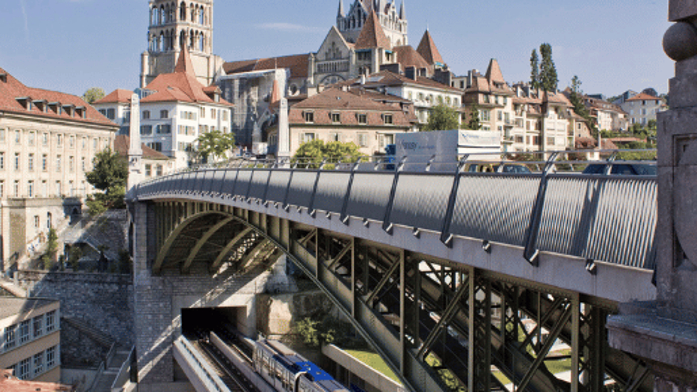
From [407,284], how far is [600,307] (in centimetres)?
802

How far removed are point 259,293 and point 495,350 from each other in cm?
3989

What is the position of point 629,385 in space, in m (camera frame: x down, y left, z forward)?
(2.15, -3.18, 8.84)

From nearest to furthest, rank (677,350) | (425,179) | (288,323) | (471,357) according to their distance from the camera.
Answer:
1. (677,350)
2. (471,357)
3. (425,179)
4. (288,323)

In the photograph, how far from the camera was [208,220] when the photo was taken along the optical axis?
4300cm

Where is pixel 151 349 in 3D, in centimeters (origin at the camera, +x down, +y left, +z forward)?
(1014, 1305, 5087)

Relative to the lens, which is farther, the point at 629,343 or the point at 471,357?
the point at 471,357

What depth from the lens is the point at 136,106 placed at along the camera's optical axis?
57.2 meters

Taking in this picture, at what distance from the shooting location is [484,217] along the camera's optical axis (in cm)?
1220

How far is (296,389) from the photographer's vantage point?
3236cm

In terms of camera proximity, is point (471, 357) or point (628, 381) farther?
point (471, 357)

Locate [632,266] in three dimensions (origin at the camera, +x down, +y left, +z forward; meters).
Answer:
(0.77, -3.10, 8.56)

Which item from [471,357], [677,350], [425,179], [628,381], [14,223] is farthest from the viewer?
[14,223]

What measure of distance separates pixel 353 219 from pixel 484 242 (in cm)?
602

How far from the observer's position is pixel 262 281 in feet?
173

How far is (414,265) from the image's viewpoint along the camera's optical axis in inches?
618

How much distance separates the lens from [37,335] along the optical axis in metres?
50.9

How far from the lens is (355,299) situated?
59.9 ft

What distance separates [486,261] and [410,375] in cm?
474

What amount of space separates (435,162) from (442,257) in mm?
1855

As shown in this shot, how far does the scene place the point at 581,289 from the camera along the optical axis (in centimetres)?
951

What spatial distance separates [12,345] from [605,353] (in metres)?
44.8

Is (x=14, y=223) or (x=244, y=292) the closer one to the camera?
(x=244, y=292)
